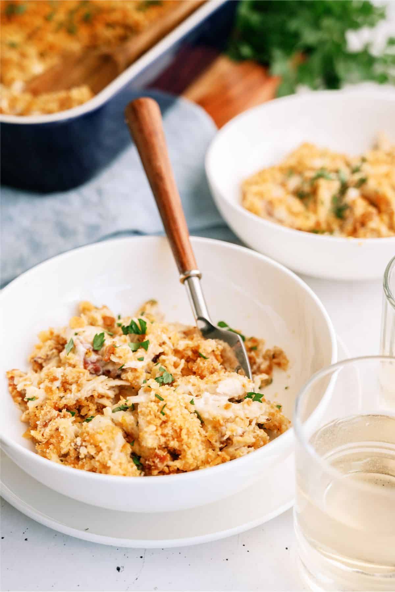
> Looking at this photo, what's the depth of the fork? Measure in centimetres. Reply in plain English.
I'd say 51.4 cm.
